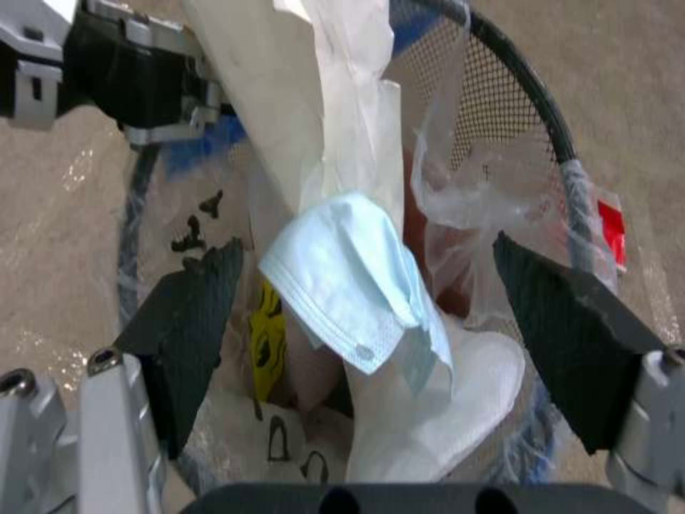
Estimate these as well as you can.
**Tell me the distance from the viewpoint to the surface at [85, 305]. Roughly is fine.**
0.53m

**How far is it from the surface at [615, 53] over to the surface at [40, 171]? Roughly is fine.**
1.42m

**From where this photo was taken, how far away is the surface at [511, 20]? Roughly is fine.**
1.03m

**What's the z-distance of the surface at [22, 220] from the camera? Roughly is fine.**
0.59m

**what depth is the surface at [40, 171] at
Roughly is fine.**
0.64m

